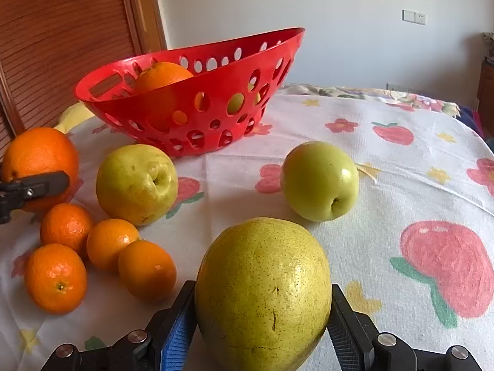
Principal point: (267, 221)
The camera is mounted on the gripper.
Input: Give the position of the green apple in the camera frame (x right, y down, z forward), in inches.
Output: (1.3, -0.8, 5.7)
